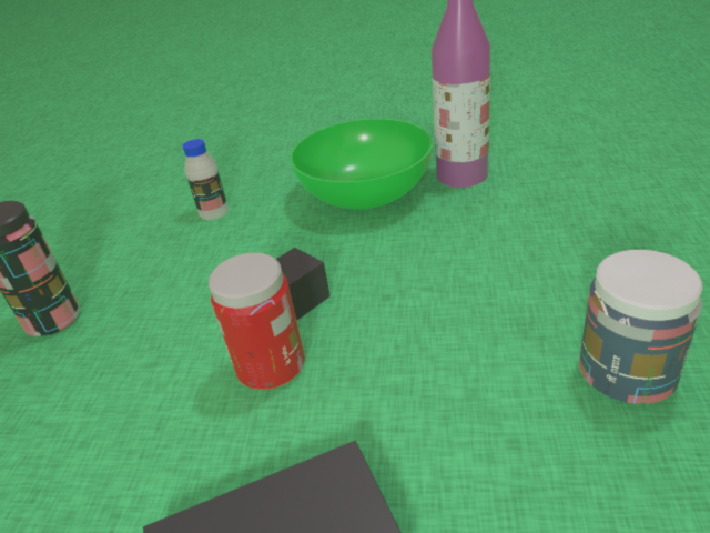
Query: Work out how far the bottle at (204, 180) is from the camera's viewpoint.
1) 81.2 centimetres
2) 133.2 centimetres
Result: 1
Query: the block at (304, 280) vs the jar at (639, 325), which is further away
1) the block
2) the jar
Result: 1
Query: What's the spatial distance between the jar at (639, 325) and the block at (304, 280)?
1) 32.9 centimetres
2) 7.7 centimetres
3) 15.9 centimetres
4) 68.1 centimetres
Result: 1
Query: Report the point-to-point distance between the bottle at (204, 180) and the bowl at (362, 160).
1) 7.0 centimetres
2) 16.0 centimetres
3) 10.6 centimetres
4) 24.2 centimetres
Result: 4
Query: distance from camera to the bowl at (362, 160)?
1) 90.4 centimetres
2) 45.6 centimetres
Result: 1
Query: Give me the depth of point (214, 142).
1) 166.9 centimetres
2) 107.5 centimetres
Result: 2
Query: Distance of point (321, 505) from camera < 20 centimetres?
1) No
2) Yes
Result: 1
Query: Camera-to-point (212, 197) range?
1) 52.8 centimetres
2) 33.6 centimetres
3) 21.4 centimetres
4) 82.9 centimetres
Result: 4
